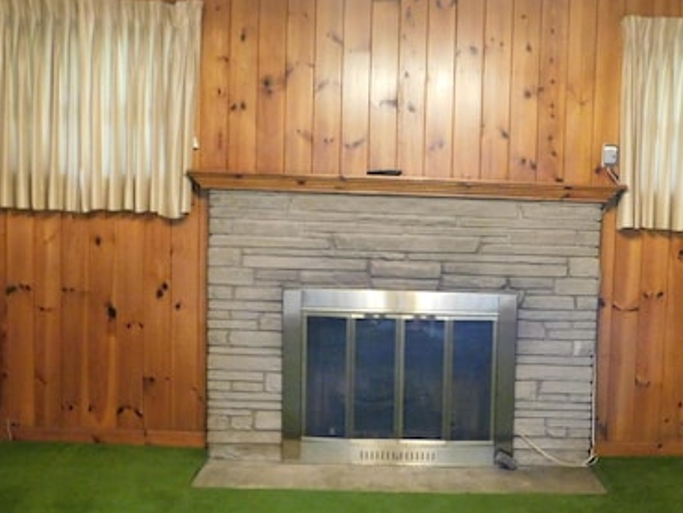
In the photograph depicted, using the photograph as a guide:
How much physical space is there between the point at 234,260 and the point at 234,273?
63mm

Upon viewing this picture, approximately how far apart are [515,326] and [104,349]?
2029mm

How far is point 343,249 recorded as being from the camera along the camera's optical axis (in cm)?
334

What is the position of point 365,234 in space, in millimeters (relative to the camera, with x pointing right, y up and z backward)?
(121, 106, -3324)

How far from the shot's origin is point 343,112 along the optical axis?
134 inches

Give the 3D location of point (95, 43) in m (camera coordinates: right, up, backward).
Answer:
(-1.15, 1.01, -3.42)

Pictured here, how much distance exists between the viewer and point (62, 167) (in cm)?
347

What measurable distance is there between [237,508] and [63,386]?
1261 millimetres

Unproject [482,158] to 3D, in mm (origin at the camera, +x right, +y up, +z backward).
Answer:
(693, 481, -3346)

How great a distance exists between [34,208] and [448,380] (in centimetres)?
216

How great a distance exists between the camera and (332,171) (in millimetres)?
3412

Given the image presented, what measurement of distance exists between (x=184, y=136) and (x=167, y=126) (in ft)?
0.30

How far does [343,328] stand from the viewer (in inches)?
131

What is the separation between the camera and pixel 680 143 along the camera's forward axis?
10.5ft

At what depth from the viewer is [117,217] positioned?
11.6 ft

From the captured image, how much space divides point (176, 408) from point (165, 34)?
1.82 meters

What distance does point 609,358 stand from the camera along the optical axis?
334 centimetres

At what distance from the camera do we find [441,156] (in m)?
3.37
